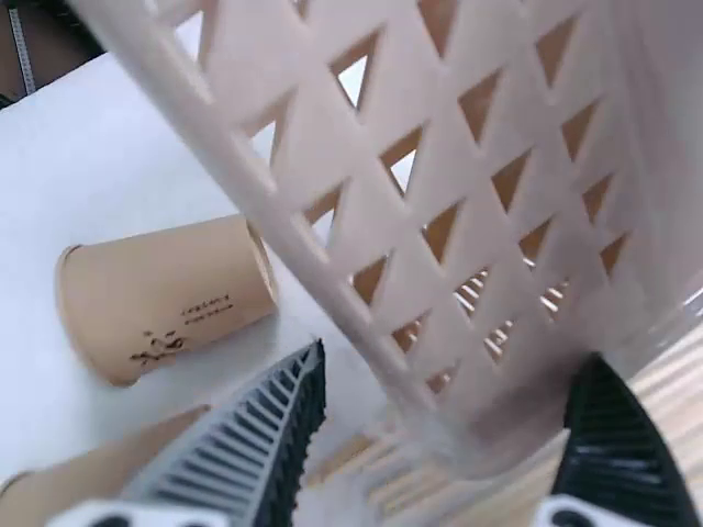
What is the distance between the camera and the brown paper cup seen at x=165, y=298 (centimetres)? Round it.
It's roughly 24 centimetres from the lens.
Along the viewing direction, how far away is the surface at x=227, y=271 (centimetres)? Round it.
24 centimetres.
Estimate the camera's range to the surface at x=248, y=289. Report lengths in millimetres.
About 245 millimetres from the camera.
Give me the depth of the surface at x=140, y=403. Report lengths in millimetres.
283 millimetres.
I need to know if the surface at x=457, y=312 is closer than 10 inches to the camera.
yep
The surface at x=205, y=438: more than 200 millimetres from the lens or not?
nope
